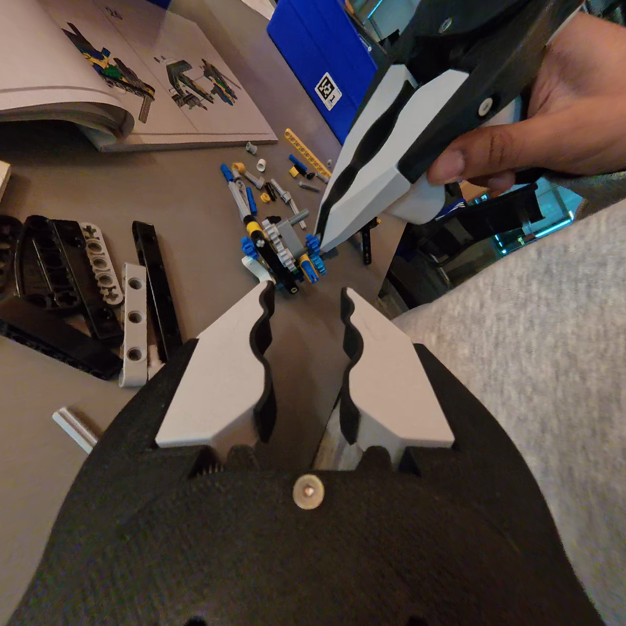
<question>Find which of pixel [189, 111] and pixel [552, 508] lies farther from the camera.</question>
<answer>pixel [189, 111]</answer>
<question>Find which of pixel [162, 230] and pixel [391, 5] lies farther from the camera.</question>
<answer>pixel [391, 5]</answer>
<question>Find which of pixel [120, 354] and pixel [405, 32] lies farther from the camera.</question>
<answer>pixel [405, 32]</answer>
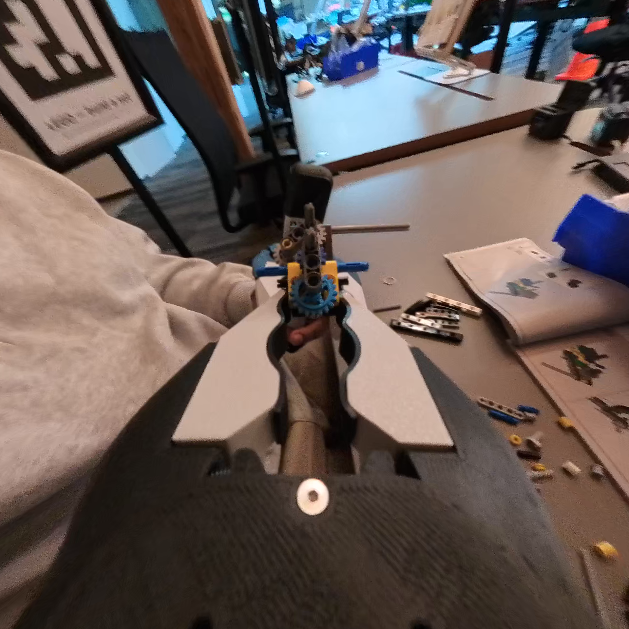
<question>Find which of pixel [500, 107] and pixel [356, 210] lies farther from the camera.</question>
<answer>pixel [500, 107]</answer>
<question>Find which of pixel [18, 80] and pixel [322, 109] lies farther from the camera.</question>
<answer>pixel [322, 109]</answer>
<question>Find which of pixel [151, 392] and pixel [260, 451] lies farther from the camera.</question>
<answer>pixel [151, 392]</answer>
